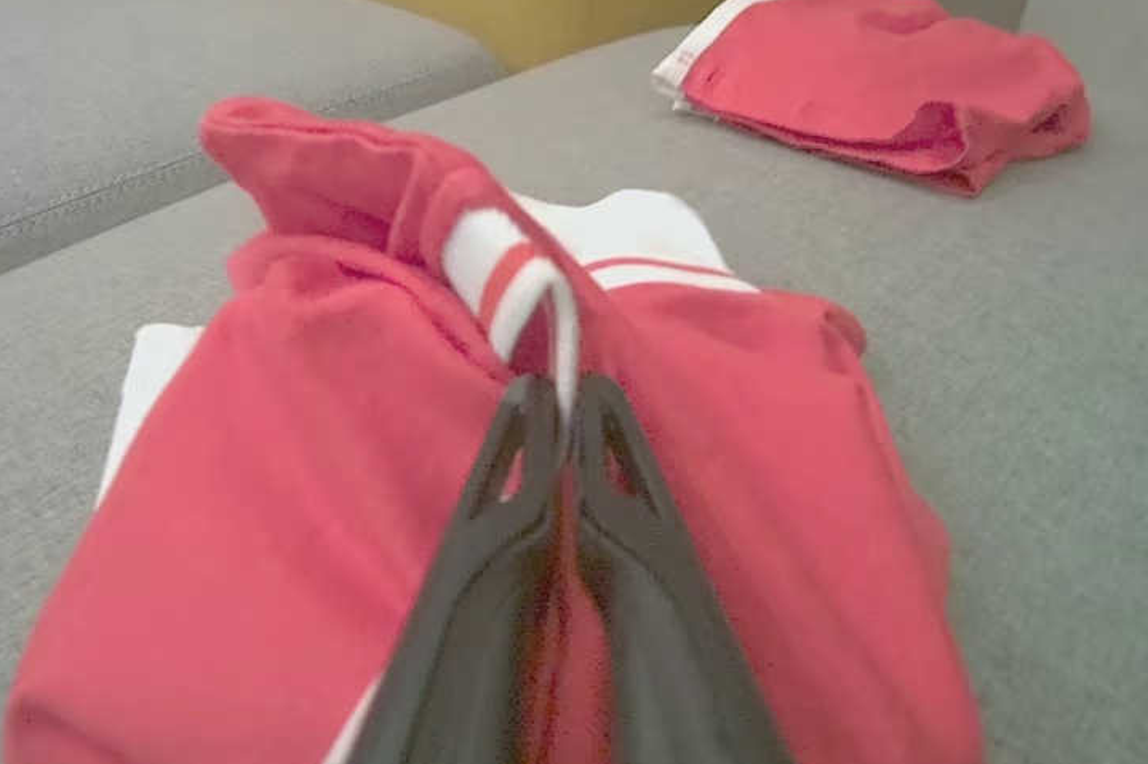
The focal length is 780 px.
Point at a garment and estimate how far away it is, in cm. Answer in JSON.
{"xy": [897, 88], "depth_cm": 33.4}
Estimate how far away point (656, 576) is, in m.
0.073
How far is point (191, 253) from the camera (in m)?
0.293
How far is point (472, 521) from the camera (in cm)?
7.9
